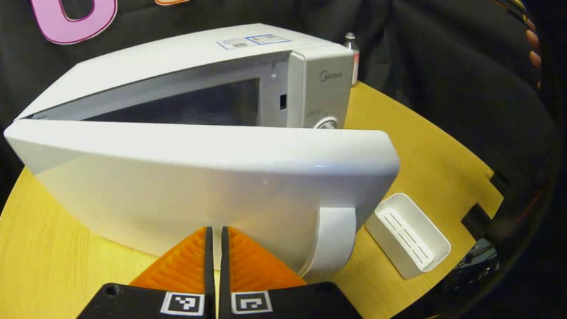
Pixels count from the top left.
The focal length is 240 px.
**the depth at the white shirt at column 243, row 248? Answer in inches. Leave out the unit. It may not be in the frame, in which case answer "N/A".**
N/A

